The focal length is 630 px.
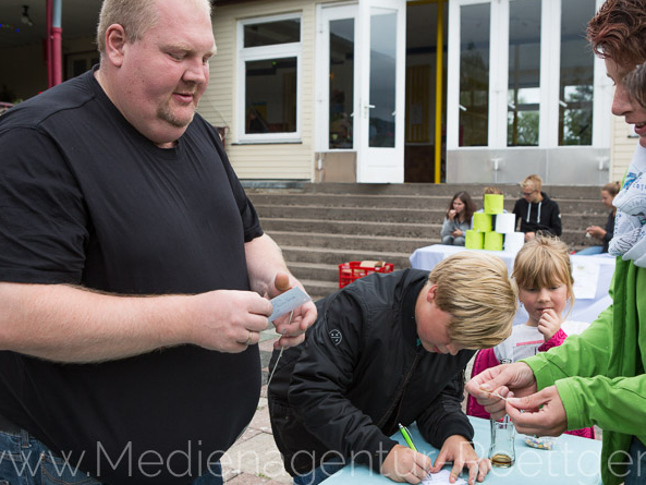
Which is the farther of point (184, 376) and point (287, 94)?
point (287, 94)

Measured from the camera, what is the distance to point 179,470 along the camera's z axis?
1.66 meters

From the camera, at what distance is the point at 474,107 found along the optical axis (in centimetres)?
1072

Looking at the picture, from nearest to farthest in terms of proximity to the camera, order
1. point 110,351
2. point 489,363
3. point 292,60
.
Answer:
point 110,351 < point 489,363 < point 292,60

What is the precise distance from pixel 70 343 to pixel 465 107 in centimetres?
1024

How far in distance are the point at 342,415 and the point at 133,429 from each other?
73 cm

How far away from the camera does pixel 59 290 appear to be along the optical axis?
1.34m

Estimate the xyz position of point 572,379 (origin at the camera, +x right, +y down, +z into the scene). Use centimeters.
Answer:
(61, 34, 152)

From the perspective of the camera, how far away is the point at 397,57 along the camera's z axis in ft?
34.4

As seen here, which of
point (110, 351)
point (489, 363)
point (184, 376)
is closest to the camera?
point (110, 351)

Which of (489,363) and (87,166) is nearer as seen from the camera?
(87,166)

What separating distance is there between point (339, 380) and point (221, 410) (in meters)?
0.56

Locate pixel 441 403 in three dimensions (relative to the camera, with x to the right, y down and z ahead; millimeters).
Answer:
(435, 591, 2289)

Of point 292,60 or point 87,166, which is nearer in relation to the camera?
point 87,166

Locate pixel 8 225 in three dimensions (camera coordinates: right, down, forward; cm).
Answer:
(-65, -4, 131)

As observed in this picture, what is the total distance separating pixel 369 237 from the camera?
9.65m

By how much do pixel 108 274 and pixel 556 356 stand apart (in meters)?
1.26

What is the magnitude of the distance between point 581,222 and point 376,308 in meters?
7.15

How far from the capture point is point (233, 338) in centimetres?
141

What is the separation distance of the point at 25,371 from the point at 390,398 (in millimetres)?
1229

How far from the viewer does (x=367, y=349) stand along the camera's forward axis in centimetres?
221

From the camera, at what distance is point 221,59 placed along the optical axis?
12.6 metres

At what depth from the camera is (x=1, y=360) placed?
157cm
